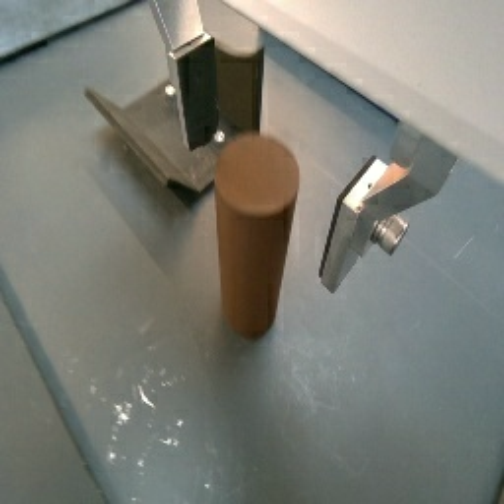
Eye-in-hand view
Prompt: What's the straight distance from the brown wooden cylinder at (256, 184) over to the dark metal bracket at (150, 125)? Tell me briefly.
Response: Roughly 201 mm.

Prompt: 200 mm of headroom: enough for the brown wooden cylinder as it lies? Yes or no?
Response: Yes.

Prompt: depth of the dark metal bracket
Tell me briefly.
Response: Estimated at 300 mm.

